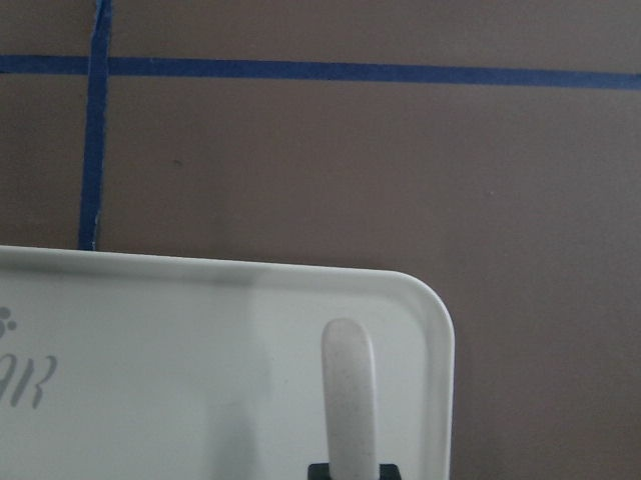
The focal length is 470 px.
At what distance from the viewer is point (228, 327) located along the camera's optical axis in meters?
0.224

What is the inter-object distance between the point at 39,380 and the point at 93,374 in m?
0.024

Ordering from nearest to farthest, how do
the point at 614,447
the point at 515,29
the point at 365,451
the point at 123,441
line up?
the point at 365,451 → the point at 123,441 → the point at 614,447 → the point at 515,29

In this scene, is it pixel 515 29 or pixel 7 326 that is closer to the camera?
pixel 7 326

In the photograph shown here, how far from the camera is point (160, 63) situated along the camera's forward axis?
24.2 cm

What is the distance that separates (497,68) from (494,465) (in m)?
0.211

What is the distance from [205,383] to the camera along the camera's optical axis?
21.9 cm

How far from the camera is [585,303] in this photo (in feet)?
0.812

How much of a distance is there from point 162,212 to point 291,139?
0.248 feet

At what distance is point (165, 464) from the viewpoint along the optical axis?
21.2cm

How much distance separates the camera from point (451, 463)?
229 mm

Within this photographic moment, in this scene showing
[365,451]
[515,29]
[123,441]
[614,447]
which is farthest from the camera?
[515,29]

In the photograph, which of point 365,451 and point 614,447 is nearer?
point 365,451

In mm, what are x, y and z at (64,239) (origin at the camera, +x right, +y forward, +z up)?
(-124, 226, 2)

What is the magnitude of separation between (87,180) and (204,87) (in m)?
0.075

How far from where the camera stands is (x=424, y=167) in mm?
249

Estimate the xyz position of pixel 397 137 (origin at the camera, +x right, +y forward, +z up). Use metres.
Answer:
(0.041, 0.249, 0.056)

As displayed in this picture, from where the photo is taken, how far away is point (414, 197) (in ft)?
0.807

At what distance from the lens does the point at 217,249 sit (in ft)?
0.763

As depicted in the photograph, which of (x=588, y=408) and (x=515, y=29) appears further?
(x=515, y=29)

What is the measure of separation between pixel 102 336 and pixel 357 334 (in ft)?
0.389

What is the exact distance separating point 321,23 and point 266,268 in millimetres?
137

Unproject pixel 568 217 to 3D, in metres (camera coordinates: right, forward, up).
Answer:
(0.134, 0.253, 0.014)
